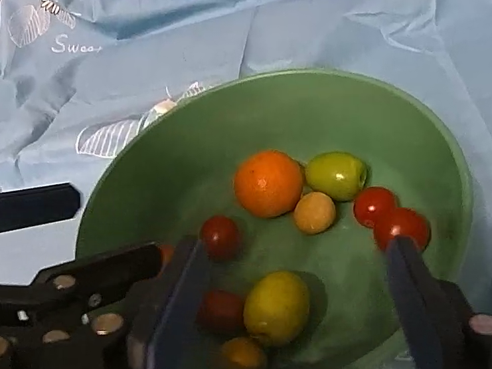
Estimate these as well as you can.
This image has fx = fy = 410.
- Suppose the image is mirrored so that its top and bottom trade places. Is the green bowl at (171, 177) then on the right or left side?
= left
- Moving your eyes upward from the bottom of the picture, which do you hit first: the yellow-green fruit at (278, 303) or the small orange at (267, 183)?
= the yellow-green fruit
